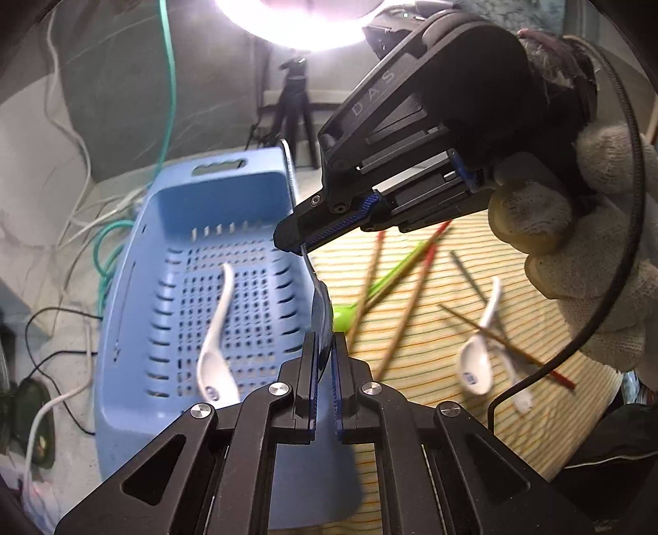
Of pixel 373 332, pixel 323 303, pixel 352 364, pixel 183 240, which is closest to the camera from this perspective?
pixel 352 364

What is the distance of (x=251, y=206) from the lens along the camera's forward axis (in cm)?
30.0

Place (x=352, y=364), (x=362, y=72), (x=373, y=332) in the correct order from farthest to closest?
(x=362, y=72) > (x=373, y=332) > (x=352, y=364)

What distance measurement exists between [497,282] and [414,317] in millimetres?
125

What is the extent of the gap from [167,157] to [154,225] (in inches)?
8.00

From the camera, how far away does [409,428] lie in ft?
0.199

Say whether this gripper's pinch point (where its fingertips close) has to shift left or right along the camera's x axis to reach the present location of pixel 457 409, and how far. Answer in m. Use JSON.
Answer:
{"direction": "right", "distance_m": 0.043}

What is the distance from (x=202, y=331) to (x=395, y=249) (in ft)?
0.731

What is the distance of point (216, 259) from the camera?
0.283m

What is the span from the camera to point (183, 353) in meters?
0.212

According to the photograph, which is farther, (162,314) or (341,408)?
(162,314)

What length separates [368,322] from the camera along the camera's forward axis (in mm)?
220

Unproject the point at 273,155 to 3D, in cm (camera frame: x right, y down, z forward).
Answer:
(-6.5, -15.2, 29.5)

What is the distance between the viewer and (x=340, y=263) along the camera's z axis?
257mm

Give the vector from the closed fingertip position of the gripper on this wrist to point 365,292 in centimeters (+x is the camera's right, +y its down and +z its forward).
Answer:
(3.8, -1.8, 9.8)

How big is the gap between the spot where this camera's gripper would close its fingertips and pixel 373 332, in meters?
0.095

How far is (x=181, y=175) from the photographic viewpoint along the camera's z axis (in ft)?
0.864

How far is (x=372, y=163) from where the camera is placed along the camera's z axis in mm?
92

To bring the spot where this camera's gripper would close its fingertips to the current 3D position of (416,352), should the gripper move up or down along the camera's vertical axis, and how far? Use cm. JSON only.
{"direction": "down", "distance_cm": 3.4}

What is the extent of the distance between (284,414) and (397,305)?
180 millimetres

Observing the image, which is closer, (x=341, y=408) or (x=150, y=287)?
(x=341, y=408)

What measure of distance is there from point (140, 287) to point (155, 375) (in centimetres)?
8.7

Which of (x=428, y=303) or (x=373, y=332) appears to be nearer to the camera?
(x=373, y=332)

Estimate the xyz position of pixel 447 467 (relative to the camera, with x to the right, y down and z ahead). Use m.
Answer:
(0.034, 0.053, 0.048)

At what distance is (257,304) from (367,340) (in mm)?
118

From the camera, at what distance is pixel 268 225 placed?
1.044 ft

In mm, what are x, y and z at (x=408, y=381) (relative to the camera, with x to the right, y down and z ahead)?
(69, 89, 188)
